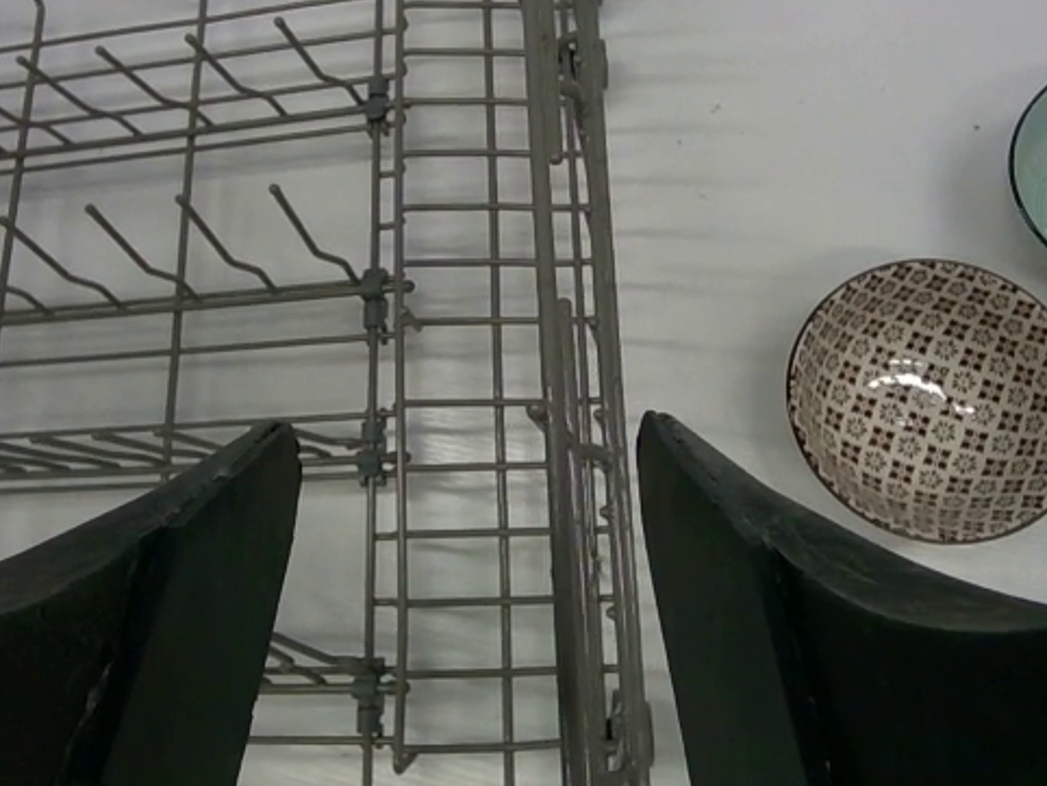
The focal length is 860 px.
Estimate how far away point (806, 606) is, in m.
0.073
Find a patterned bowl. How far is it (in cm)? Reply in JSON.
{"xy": [939, 389], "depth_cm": 39.1}
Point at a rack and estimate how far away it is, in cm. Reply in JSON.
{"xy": [137, 200], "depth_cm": 48.1}
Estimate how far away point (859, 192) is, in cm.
42.9
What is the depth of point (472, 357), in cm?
42.5
